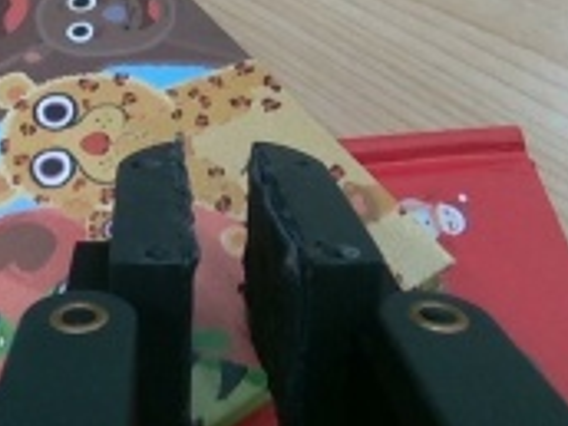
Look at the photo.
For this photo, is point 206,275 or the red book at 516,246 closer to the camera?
Point 206,275
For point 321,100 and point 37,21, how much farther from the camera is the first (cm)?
~2.3 centimeters
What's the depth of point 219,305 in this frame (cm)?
~11.2 centimeters
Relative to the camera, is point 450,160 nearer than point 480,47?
Yes
